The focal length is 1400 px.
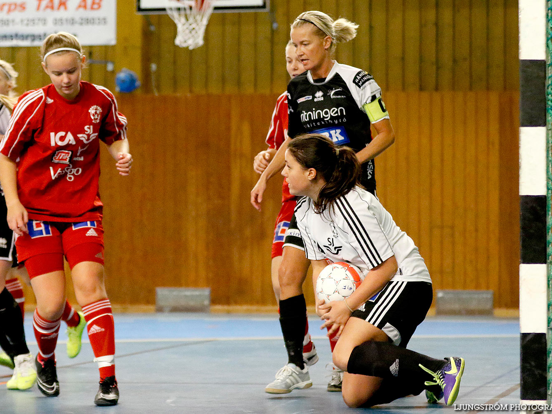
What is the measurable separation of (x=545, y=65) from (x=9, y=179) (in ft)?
9.53

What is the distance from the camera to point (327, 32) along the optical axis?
705 centimetres

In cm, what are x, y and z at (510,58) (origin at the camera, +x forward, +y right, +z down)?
(1695, 285, -181)

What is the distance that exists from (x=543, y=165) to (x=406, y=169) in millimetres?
11388

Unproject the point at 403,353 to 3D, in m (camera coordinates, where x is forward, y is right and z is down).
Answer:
(5.97, 0.55, 0.63)

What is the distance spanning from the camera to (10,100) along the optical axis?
789 centimetres

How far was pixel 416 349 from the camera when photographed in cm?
1029

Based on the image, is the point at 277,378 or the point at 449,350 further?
the point at 449,350

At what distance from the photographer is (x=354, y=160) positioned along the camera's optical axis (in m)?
6.20

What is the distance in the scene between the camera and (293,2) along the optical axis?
57.4ft

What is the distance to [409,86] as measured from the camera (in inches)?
681

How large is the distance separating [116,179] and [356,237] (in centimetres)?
1120

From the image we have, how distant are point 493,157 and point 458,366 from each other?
10386 mm

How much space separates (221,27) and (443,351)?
8590 millimetres

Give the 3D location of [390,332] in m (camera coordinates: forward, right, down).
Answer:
(6.10, 0.50, 0.55)

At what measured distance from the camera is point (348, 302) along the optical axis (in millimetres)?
5964

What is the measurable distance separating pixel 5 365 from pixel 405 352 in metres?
3.33

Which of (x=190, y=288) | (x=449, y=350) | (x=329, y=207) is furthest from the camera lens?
(x=190, y=288)

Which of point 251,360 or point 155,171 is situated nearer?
point 251,360

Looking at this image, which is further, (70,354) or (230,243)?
(230,243)

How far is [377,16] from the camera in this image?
1739 centimetres

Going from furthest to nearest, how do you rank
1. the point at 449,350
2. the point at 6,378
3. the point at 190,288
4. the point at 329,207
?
1. the point at 190,288
2. the point at 449,350
3. the point at 6,378
4. the point at 329,207

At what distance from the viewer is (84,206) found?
270 inches
